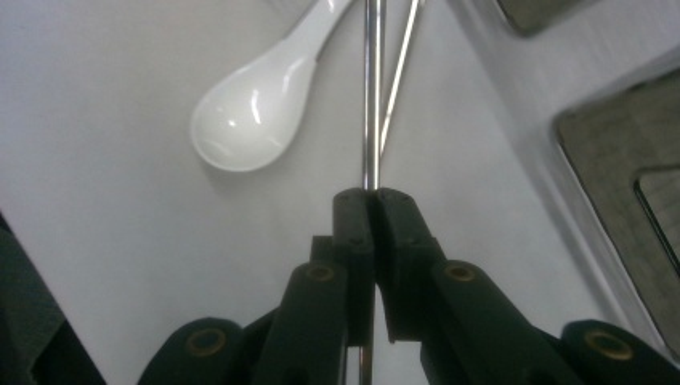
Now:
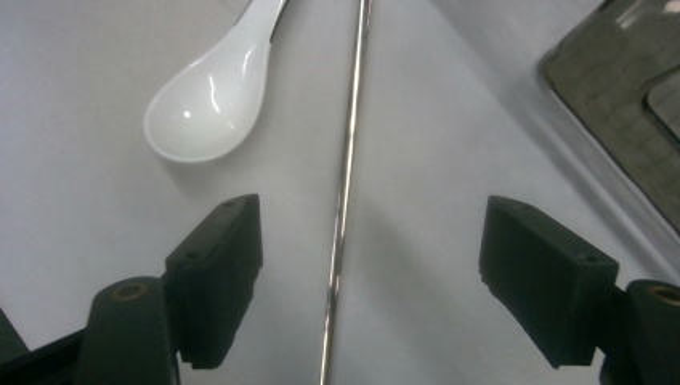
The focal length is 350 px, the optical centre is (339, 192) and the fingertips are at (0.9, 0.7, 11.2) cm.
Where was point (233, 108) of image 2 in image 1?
[273, 121]
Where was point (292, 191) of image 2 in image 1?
[317, 205]
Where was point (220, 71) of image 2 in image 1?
[265, 82]
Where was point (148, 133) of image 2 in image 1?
[194, 136]
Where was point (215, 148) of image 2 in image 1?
[255, 159]
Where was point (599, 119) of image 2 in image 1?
[594, 180]
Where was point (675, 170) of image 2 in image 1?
[645, 237]
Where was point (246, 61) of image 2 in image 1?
[289, 76]
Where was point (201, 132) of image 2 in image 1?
[243, 142]
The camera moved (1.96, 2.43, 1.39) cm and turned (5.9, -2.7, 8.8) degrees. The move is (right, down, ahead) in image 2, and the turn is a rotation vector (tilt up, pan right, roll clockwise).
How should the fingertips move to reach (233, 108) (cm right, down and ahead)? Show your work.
Same point in image 1: (273, 121)
Lens distortion: small
With the camera's turn undone = (273, 121) rotated by (-5.9, 2.7, -8.8) degrees = (284, 168)
Shift in y = 168 − 108 = 60 px
Pixels from centre = 168 − 192 = -24 px
Depth = (focal length × move down − pixels from centre × move ahead) ÷ shift = (350 × 2.43 − (-24) × 1.39) ÷ 60 = (850.5 − (-33.36)) ÷ 60 = 883.86 ÷ 60 = 14.7 cm
Right of the camera = (x − centre x) × depth ÷ focal length = (233 − 339) × 14.7 ÷ 350 = -4.5 cm
Down from the camera = (y − centre y) × depth ÷ focal length = (108 − 192) × 14.7 ÷ 350 = -3.5 cm
From the fingertips = (right, down, depth) − fingertips = (-4.5, -3.5, 14.7) − (0.9, 0.7, 11.2) = (-5.4, -4.2, 3.5) cm
Would the fingertips close on that exact spot? no
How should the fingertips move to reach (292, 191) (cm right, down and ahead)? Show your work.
Same point in image 1: (317, 205)
Lens distortion: small
With the camera's turn undone = (317, 205) rotated by (-5.9, 2.7, -8.8) degrees = (338, 243)
Shift in y = 243 − 191 = 52 px
Pixels from centre = 243 − 192 = 51 px
Depth = (focal length × move down − pixels from centre × move ahead) ÷ shift = (350 × 2.43 − 51 × 1.39) ÷ 52 = (850.5 − 70.89) ÷ 52 = 779.61 ÷ 52 = 15.0 cm
Right of the camera = (x − centre x) × depth ÷ focal length = (292 − 339) × 15.0 ÷ 350 = -2.0 cm
Down from the camera = (y − centre y) × depth ÷ focal length = (191 − 192) × 15.0 ÷ 350 = 0.0 cm
From the fingertips = (right, down, depth) − fingertips = (-2.0, 0.0, 15.0) − (0.9, 0.7, 11.2) = (-2.9, -0.7, 3.8) cm
Would the fingertips close on that exact spot? no
